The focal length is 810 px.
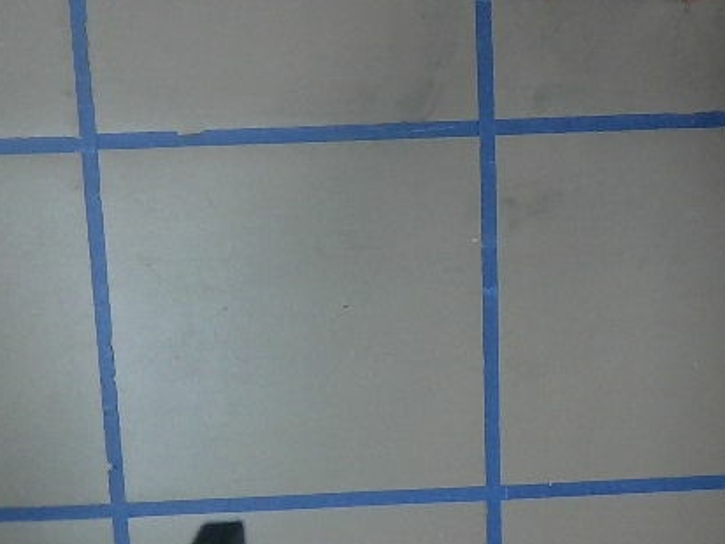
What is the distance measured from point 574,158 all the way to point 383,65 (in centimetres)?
13.1

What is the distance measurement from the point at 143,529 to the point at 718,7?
49.5 centimetres

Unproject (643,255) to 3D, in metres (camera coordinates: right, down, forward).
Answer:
(0.178, -0.010, 0.502)

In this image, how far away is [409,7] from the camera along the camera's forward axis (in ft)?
1.580

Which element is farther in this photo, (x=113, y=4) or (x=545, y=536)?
(x=545, y=536)

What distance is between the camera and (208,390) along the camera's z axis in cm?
53.6

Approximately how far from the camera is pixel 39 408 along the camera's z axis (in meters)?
0.544

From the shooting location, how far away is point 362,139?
0.499 meters

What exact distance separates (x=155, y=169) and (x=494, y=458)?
11.18 inches

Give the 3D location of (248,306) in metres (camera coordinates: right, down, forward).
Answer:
(-0.072, 0.021, 0.523)

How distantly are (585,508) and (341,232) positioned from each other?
244 mm

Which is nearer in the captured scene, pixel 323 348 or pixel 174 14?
pixel 174 14

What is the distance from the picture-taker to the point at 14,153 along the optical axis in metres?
0.513

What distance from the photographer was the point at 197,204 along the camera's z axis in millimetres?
512

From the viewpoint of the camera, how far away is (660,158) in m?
0.490

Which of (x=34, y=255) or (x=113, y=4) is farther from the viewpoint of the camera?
(x=34, y=255)

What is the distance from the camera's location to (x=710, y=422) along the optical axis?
52.0cm

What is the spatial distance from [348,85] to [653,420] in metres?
0.292

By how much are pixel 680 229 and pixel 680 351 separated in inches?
3.17

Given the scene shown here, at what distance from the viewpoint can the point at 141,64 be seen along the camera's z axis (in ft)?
1.633

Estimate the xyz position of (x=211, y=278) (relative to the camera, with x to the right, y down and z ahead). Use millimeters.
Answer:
(-94, 4, 521)
